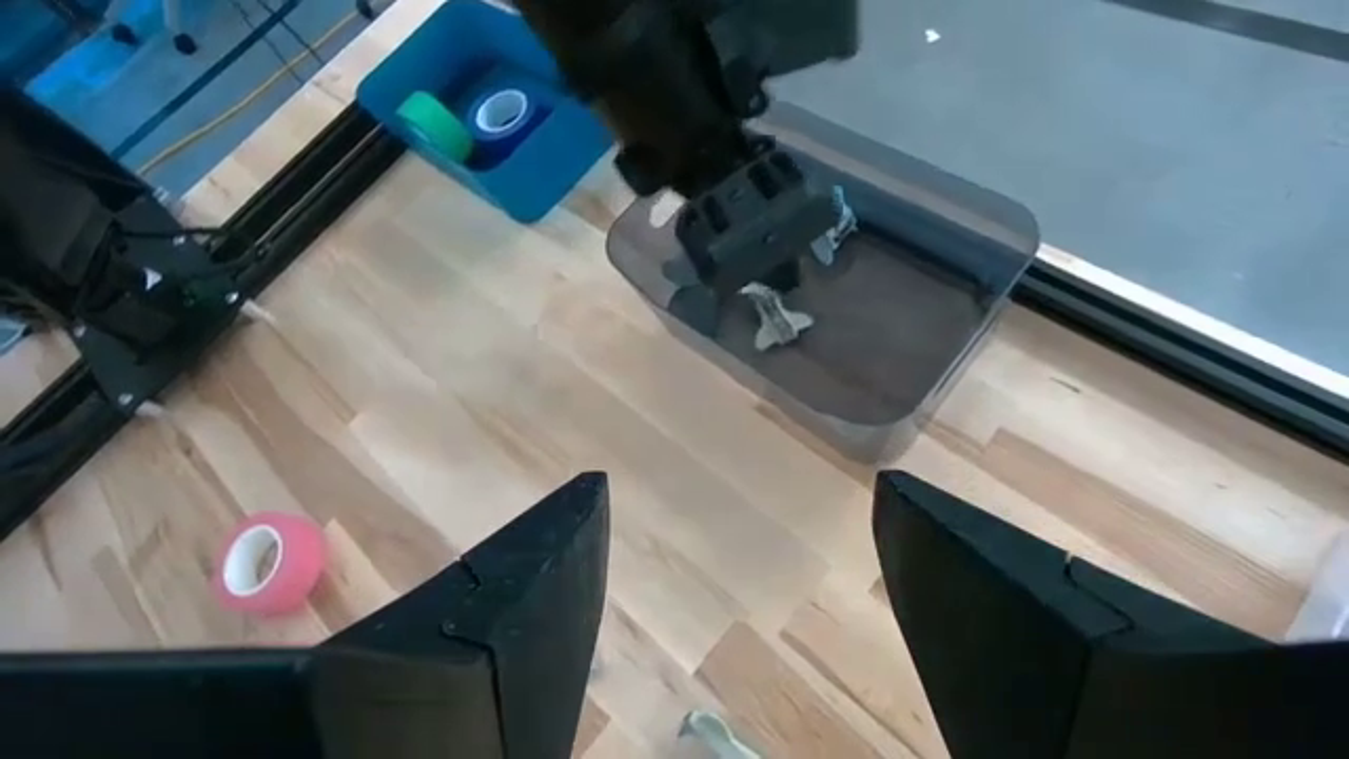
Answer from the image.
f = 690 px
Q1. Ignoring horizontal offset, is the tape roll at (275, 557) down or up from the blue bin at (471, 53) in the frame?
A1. down

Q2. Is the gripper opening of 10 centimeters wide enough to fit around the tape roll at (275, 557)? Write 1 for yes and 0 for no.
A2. 1

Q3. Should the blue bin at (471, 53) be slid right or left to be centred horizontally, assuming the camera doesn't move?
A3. right

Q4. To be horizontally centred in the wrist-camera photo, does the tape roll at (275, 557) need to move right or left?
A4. right

